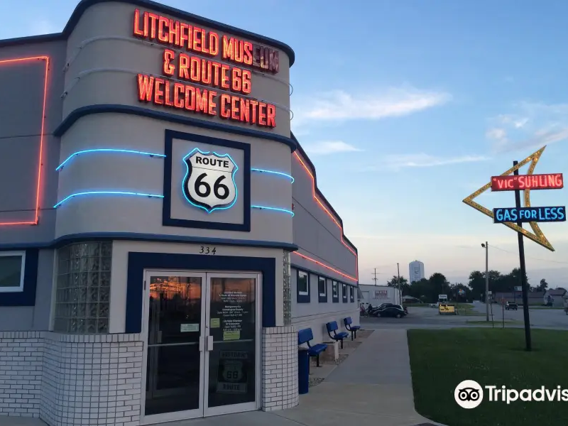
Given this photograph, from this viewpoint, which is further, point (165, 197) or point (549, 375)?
point (549, 375)

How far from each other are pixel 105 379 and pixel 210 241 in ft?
10.2

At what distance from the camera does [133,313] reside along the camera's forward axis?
8897mm

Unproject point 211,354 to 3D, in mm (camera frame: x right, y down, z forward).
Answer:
(-1412, 2777, 9658)

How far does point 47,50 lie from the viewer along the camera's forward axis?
11.4 m

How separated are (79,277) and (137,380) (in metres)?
2.14

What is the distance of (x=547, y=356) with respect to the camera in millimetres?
17439

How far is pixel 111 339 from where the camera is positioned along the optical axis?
28.1 feet

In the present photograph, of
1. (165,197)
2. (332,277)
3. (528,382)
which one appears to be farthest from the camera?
(332,277)

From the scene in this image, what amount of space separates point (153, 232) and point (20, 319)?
3555 mm

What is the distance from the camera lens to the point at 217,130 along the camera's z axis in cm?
1053

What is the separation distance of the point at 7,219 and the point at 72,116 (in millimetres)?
2833

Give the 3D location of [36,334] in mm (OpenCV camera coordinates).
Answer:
(-4983, 2453, 10002)

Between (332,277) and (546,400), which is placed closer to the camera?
(546,400)

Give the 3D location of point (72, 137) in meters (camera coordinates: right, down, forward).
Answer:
(-4.28, -1.53, 10.05)

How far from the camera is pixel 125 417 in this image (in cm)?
848

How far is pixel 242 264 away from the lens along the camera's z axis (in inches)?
405

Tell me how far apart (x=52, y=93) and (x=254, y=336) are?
7052 mm

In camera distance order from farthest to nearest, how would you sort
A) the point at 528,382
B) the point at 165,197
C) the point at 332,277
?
the point at 332,277 → the point at 528,382 → the point at 165,197

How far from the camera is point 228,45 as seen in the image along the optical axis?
10944 millimetres

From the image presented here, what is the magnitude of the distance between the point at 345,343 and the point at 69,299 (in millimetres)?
17013

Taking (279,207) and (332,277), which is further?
(332,277)

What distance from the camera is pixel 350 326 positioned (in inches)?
1063
